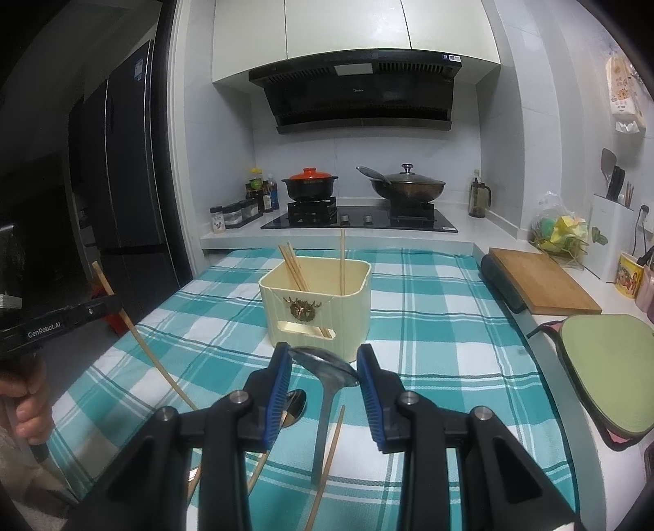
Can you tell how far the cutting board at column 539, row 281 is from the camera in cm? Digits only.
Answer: 38.7
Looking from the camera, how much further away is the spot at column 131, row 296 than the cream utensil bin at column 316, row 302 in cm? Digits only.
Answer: 85.9
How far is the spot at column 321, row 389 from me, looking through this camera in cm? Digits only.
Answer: 33.4
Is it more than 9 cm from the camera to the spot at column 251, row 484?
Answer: Yes
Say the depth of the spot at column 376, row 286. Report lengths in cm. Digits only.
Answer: 58.5
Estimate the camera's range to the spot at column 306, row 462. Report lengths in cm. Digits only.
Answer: 23.1
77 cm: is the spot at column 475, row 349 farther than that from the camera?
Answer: No
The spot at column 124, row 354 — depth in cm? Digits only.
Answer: 38.8
